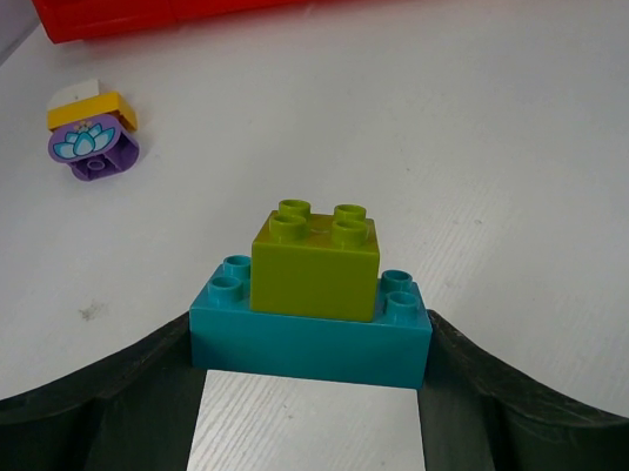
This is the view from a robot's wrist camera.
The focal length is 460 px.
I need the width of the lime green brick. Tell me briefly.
3.1cm wide.

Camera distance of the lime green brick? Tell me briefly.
Maybe 11.3cm.

